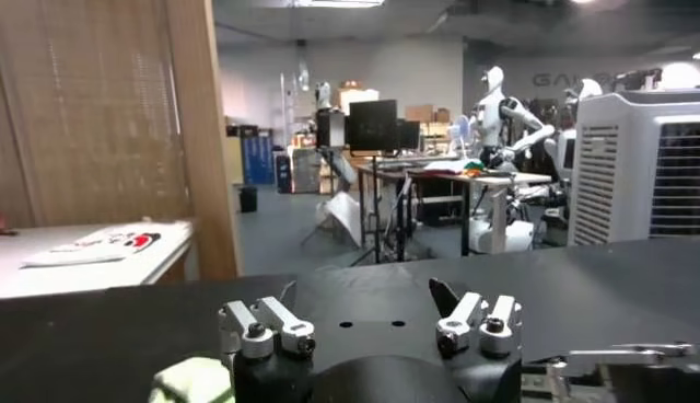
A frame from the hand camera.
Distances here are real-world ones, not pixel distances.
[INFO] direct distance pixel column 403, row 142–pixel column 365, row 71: 10.5 feet
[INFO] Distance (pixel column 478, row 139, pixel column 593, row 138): 5.5 feet
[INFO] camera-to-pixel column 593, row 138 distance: 4.5 feet
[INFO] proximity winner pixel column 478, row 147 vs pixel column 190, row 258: pixel column 190, row 258
